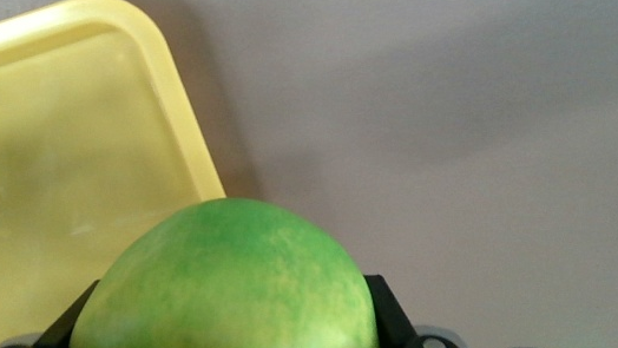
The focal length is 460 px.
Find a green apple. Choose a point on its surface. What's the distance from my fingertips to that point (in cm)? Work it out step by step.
Where the fingertips would meet: at (239, 287), depth ~ 16.4 cm
Green apple: at (236, 302), depth ~ 10.2 cm
Ahead = object depth - fingertip depth = 10.2 - 16.4 = -6.2 cm
Right of the fingertips ~ 0.3 cm
Down from the fingertips ~ -1.9 cm
Straight-line distance = sqrt(ahead**2 + right**2 + down**2) = sqrt((-6.2)**2 + 0.3**2 + (-1.9)**2) = 6.5 cm
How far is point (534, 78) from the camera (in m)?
0.28
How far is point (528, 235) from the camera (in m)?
0.32
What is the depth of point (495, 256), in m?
0.33
